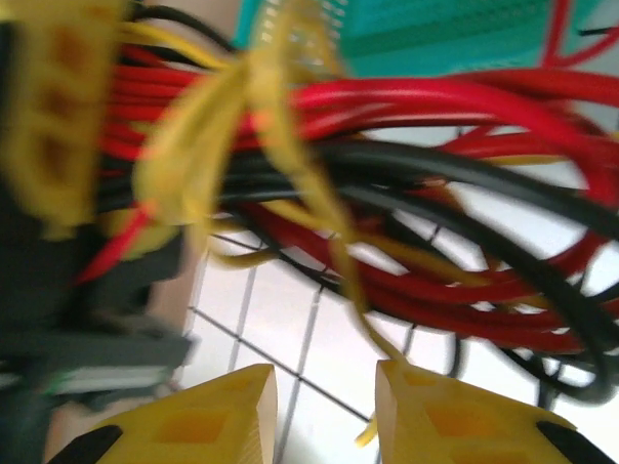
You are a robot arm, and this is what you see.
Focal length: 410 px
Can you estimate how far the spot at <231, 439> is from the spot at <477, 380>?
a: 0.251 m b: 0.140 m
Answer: a
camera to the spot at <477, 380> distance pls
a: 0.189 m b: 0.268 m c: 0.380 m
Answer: b
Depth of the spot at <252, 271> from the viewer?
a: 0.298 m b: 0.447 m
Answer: b
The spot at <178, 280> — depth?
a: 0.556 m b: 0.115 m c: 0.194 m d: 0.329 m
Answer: a
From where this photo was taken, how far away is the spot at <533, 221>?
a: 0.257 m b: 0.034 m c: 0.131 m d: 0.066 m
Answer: a
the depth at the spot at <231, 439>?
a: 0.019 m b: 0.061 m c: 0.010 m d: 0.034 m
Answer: b
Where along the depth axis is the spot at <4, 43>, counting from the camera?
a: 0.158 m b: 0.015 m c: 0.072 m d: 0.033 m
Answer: c
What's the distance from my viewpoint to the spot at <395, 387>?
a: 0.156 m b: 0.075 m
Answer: b
